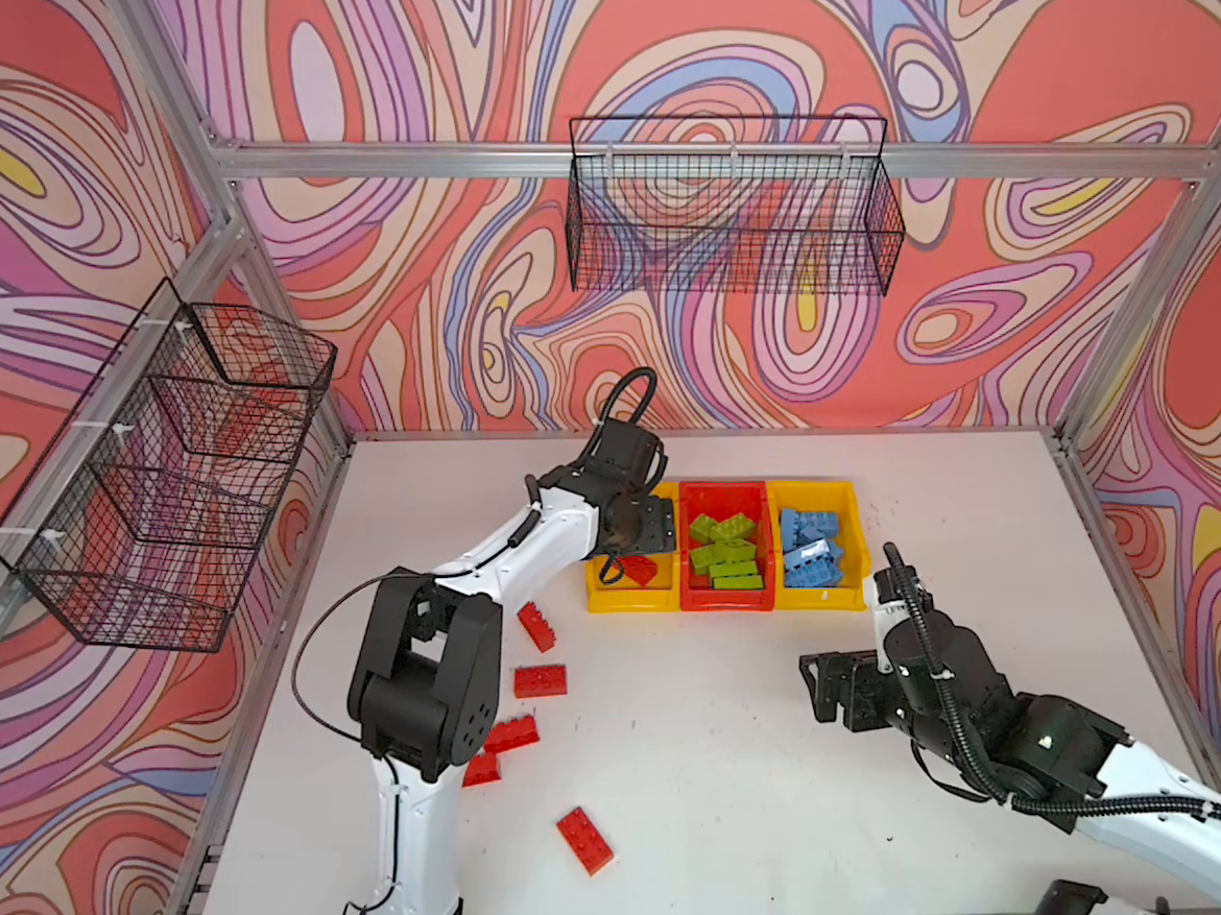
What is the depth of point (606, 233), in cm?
103.7
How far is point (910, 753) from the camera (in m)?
0.68
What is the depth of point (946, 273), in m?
1.07
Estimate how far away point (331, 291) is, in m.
1.09
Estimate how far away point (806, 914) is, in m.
0.80
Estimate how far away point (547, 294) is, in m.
1.10
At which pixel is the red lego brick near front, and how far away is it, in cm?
(593, 852), 81.3 cm
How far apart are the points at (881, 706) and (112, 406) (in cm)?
77.8
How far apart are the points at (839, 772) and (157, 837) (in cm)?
75.6
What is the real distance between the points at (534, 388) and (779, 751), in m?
0.67
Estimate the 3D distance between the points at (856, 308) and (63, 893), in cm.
113.6
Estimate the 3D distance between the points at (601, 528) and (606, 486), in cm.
4.1
